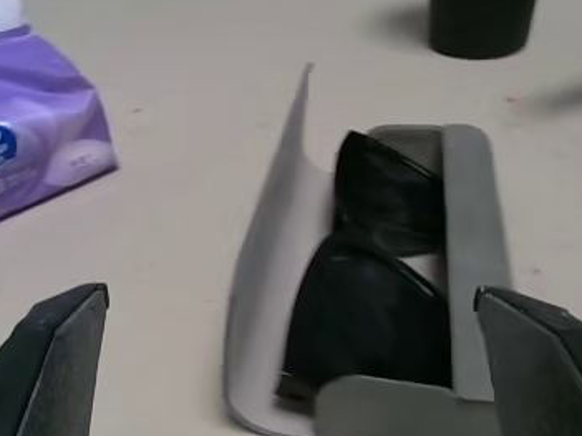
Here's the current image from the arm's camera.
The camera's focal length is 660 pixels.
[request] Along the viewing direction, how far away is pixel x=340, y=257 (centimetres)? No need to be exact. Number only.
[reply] 22
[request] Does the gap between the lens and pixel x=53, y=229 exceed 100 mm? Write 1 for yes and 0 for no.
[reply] 1
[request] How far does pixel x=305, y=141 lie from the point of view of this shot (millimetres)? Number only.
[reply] 340
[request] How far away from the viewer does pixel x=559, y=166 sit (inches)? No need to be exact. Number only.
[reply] 12
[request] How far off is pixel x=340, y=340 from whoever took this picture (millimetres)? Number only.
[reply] 194
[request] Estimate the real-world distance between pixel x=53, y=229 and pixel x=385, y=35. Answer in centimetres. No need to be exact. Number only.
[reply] 27
